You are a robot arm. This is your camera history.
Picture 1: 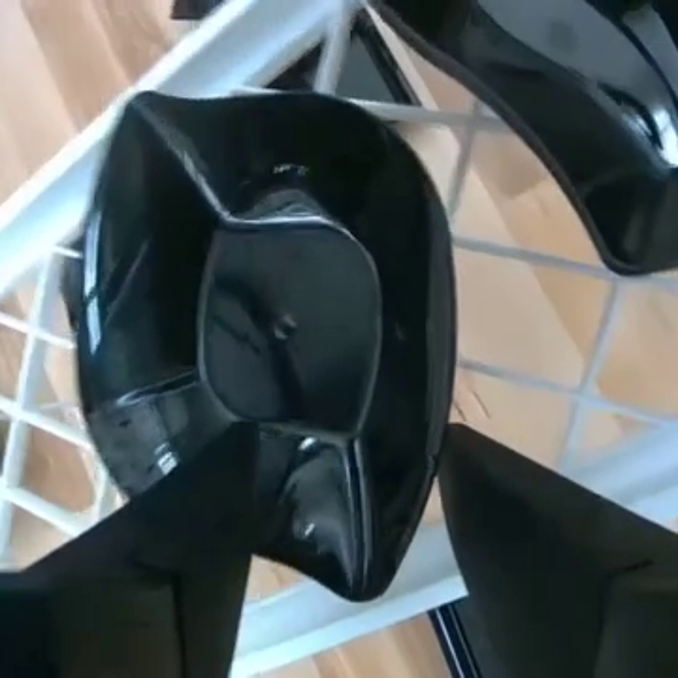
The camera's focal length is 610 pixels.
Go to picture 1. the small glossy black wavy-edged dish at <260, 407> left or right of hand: left
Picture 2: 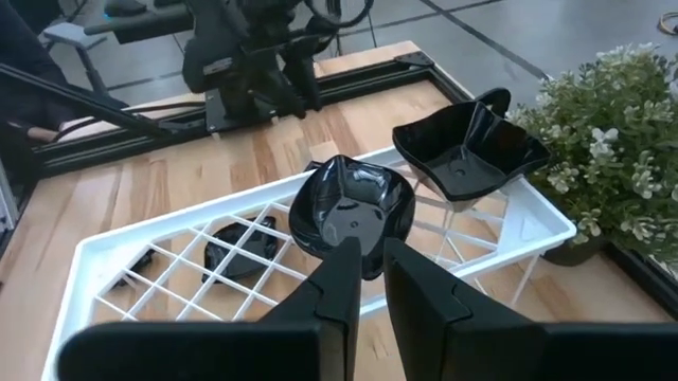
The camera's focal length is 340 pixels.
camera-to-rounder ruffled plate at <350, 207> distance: 0.239 m
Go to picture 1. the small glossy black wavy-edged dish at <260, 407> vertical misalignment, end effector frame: up 0.006 m
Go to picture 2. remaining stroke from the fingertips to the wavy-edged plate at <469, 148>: 0.181 m
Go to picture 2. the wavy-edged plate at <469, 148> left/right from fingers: right 0.094 m
